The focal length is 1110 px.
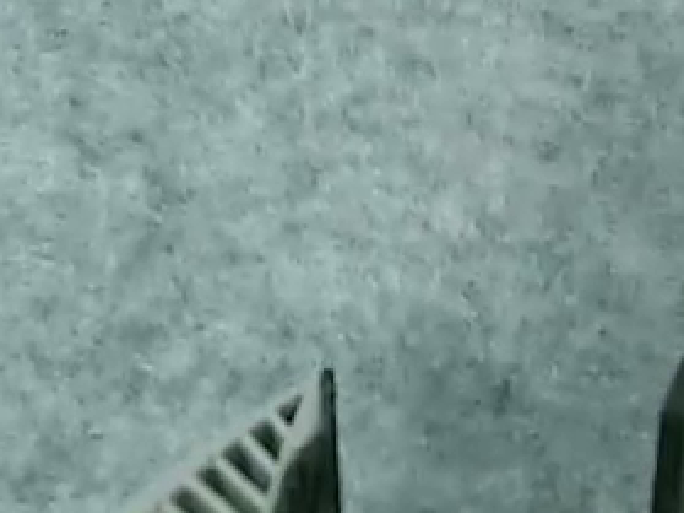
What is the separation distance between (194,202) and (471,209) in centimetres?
4.3

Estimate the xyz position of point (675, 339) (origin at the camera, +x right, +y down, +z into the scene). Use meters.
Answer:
(0.051, 0.013, 0.168)

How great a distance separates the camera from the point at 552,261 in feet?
0.560

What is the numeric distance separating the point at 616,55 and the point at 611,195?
0.080 feet

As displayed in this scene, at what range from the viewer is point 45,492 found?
0.160 meters

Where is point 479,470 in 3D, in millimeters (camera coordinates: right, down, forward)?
(20, 31, 163)

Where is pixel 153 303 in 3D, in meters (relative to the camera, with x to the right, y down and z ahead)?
(-0.028, 0.007, 0.167)

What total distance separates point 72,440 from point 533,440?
6.6cm

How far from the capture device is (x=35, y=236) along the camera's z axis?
0.170m

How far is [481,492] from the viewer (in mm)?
162

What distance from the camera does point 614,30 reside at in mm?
182

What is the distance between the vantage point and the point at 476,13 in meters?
0.182

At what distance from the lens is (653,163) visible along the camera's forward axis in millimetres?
175

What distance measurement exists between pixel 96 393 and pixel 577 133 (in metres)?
0.084

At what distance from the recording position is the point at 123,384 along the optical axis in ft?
0.539

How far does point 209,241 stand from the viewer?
170mm

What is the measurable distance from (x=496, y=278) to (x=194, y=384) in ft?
0.157

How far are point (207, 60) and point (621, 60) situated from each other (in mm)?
67
